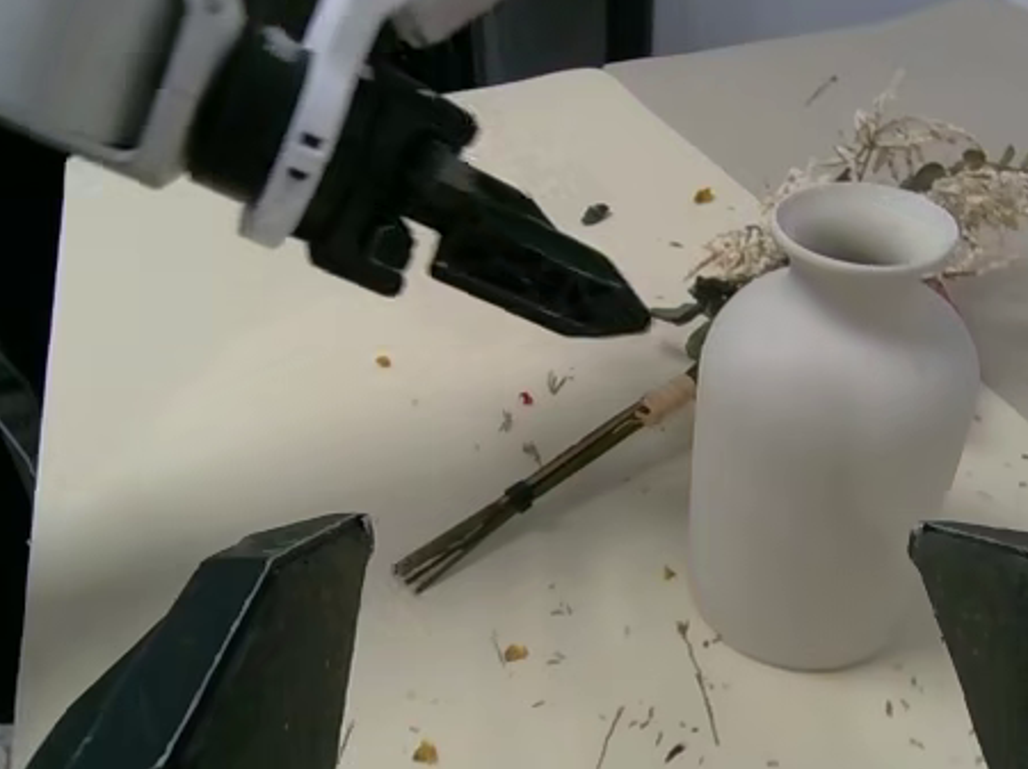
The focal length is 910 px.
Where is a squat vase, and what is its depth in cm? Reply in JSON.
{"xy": [834, 432], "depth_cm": 22.8}
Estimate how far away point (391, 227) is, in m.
0.265
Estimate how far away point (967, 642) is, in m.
0.092
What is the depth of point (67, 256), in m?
0.506
